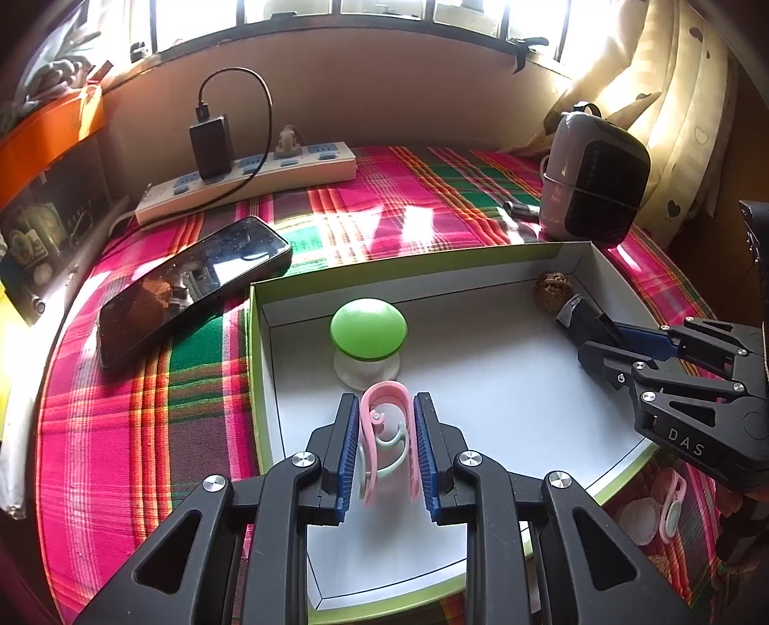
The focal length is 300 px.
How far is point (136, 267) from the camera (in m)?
0.198
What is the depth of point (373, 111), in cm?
36.5
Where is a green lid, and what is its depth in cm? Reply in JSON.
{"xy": [366, 328], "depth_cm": 12.7}
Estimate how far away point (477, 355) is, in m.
0.159
